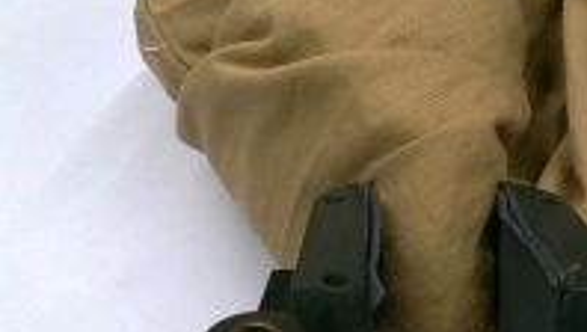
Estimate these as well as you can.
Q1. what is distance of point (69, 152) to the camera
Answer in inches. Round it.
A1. 8 inches

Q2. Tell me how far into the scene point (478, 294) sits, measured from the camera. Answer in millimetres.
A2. 87 millimetres

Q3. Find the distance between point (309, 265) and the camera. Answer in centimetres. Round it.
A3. 8 centimetres

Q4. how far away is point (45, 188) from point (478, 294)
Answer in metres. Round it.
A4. 0.14 metres

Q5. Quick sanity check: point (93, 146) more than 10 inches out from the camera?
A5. No

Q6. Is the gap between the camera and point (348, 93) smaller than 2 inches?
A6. No

